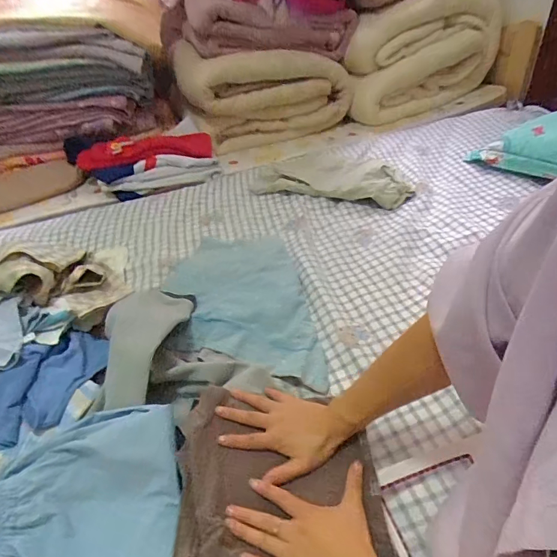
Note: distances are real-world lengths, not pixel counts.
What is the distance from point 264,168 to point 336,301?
527 millimetres

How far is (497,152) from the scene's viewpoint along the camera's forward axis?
0.922 meters

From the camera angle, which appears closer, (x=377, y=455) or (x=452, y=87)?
(x=377, y=455)

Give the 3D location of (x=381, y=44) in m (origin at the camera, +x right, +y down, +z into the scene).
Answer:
(0.314, -0.714, 1.205)

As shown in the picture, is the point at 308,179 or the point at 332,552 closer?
the point at 332,552

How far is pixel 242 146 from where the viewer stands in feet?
4.203

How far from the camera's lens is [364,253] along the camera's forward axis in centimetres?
77.8

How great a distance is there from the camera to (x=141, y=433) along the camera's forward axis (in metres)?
0.454

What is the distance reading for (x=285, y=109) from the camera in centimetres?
121.1

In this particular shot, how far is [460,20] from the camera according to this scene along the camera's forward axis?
4.061ft

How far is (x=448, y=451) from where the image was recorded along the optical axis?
1.530ft

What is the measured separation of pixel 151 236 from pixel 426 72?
102.0 cm

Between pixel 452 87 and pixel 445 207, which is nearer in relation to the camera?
pixel 445 207

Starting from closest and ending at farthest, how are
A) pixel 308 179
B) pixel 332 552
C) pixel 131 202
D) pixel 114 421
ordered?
pixel 332 552, pixel 114 421, pixel 308 179, pixel 131 202

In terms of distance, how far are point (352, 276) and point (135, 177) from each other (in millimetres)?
687

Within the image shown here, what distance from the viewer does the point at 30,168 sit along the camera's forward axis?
1.248 meters

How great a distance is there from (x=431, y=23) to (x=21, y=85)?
123.1cm

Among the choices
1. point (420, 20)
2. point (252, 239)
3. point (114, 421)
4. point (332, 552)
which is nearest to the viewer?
point (332, 552)

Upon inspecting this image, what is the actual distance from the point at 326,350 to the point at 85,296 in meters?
0.442

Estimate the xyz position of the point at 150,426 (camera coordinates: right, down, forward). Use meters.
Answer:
(-0.148, 0.172, 0.458)

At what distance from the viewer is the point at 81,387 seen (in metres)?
0.554

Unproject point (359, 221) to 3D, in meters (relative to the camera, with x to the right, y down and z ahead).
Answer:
(0.176, -0.125, 0.861)

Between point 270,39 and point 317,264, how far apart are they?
77.0 cm
